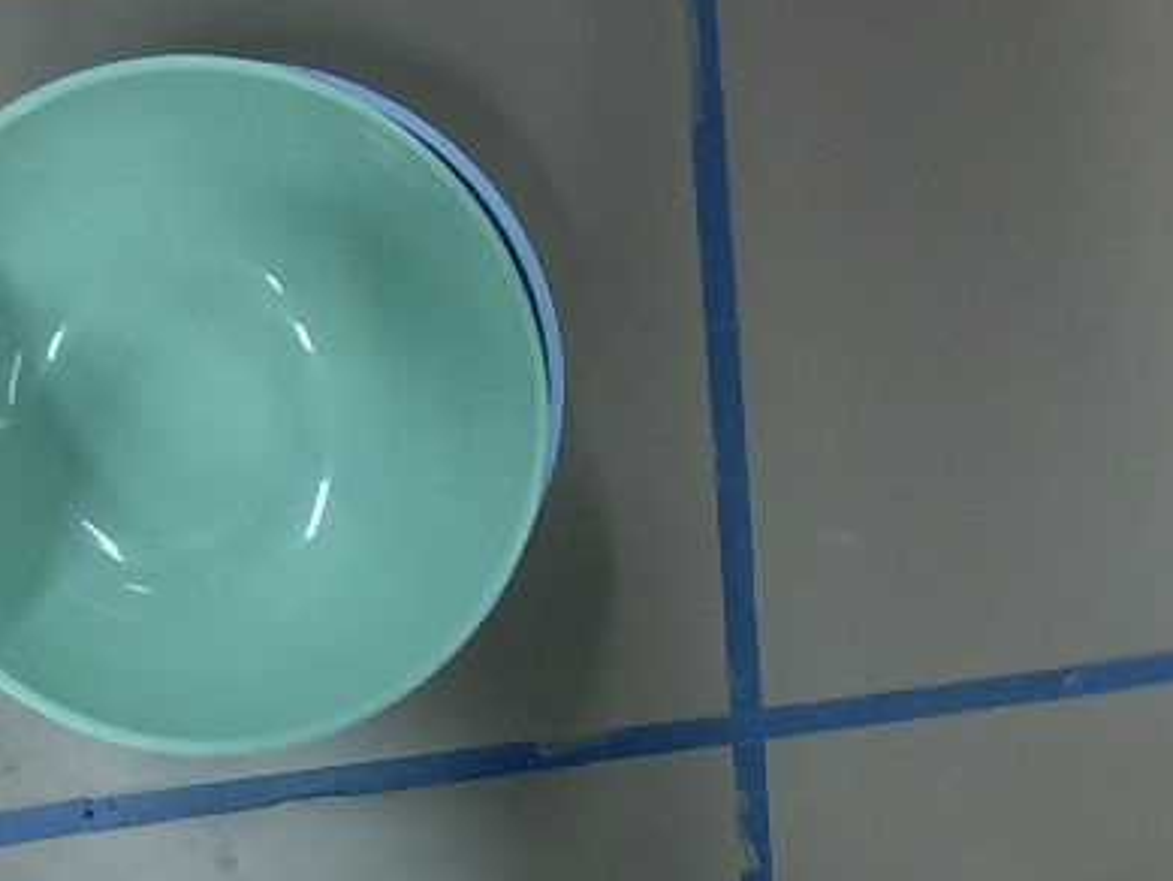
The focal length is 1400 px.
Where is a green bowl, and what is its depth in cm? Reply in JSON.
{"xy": [200, 372], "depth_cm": 37.6}
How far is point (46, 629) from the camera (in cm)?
32.8
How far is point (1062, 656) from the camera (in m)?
0.43
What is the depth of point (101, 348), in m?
0.37
